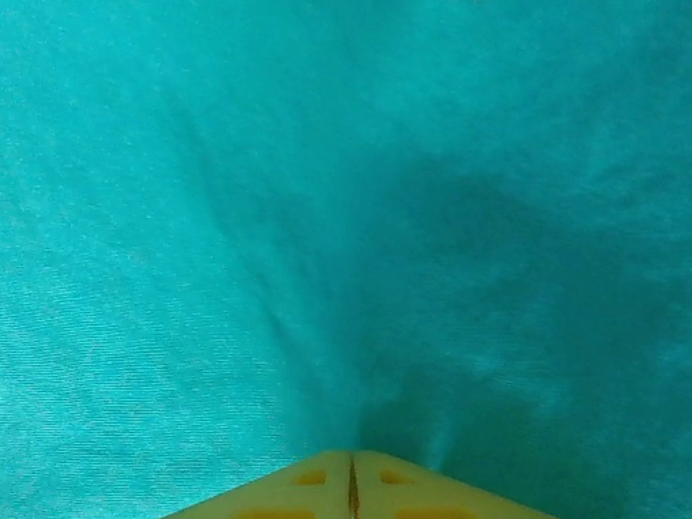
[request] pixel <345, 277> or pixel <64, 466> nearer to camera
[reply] Comparing pixel <345, 277> with pixel <64, 466>, the nearer to the camera is pixel <345, 277>.
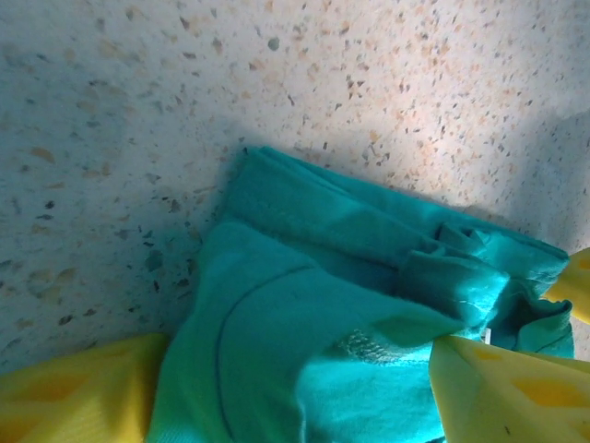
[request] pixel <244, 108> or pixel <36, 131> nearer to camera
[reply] Comparing pixel <244, 108> with pixel <36, 131>, the nearer to the camera is pixel <36, 131>.
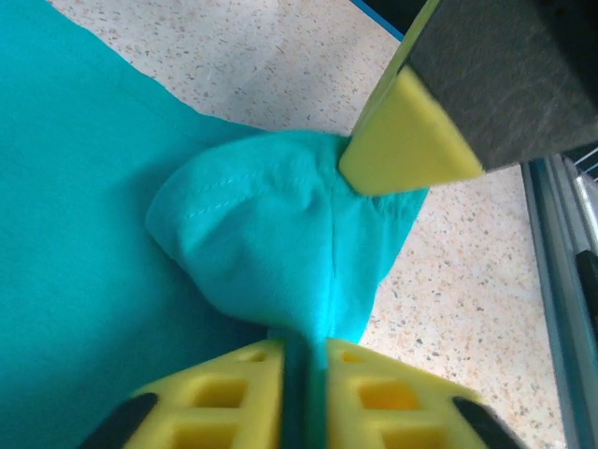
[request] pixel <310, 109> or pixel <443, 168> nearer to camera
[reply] Comparing pixel <310, 109> with pixel <443, 168>, the nearer to the camera is pixel <443, 168>.
